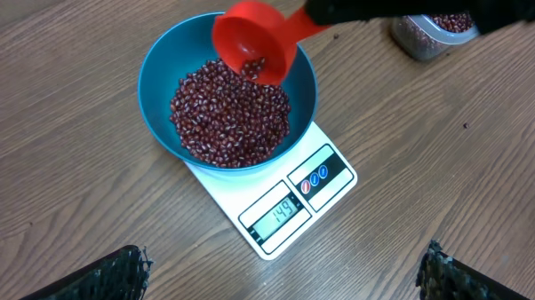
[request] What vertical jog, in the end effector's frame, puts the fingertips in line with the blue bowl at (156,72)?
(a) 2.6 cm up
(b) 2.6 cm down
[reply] (a) 2.6 cm up
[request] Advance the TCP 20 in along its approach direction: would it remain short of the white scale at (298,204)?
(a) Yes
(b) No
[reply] (b) No
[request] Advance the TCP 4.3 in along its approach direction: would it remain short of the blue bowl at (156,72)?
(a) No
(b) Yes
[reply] (b) Yes
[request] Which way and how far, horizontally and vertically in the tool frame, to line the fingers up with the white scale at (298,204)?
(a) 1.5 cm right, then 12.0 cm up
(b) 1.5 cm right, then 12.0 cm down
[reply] (b) 1.5 cm right, then 12.0 cm down
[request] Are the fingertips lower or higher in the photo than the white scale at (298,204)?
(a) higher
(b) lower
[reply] (b) lower
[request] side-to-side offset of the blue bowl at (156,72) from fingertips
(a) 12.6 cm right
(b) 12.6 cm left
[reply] (b) 12.6 cm left
